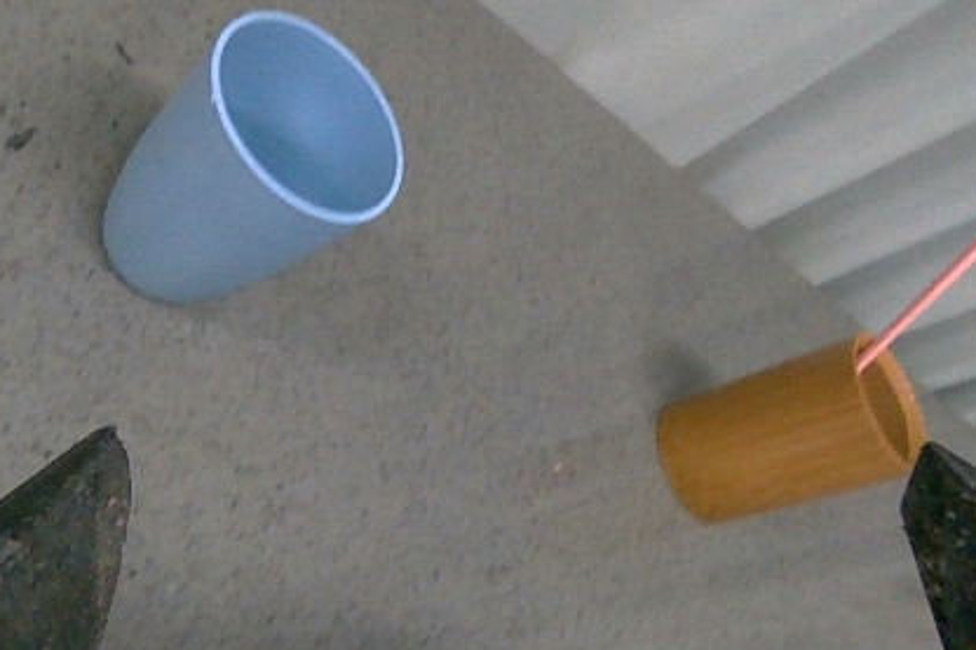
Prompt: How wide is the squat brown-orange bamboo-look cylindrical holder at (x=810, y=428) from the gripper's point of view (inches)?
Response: 2.9 inches

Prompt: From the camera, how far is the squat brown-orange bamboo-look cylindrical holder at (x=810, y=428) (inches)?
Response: 19.7 inches

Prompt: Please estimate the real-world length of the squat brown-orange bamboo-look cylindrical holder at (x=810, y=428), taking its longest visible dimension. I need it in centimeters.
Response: 14.3 centimeters

